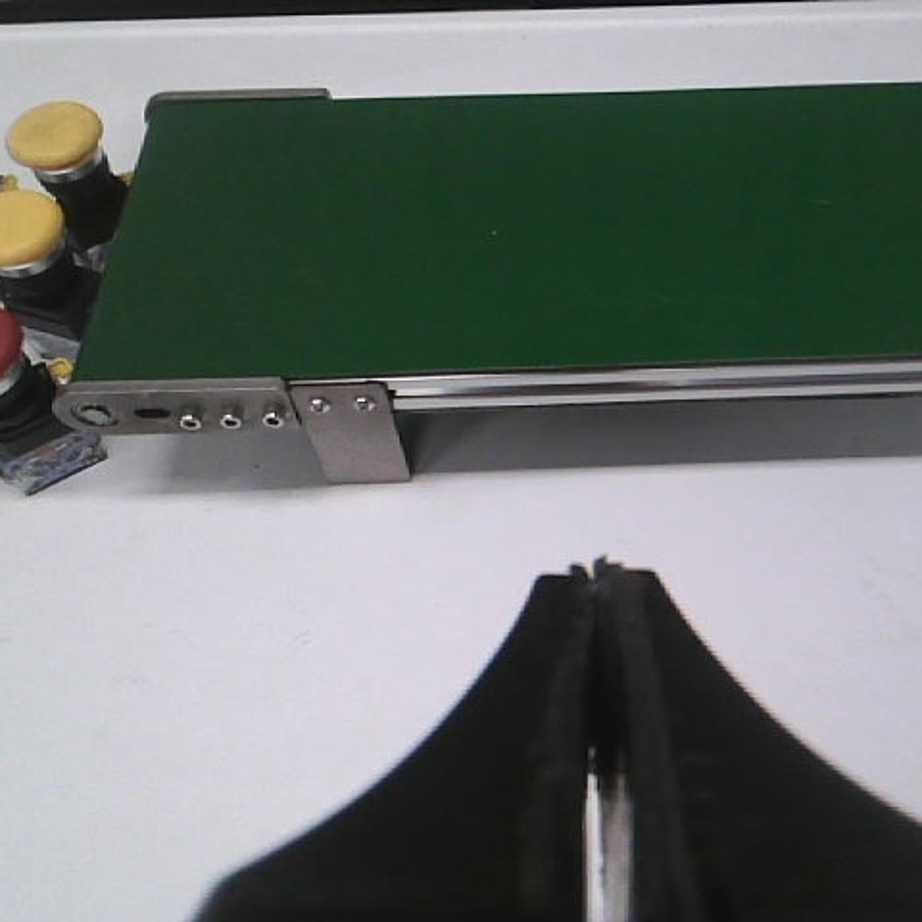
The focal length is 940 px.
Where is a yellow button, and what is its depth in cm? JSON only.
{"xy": [56, 135], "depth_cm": 39.0}
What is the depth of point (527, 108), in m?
0.41
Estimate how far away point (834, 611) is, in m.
0.36
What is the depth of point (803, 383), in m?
0.34
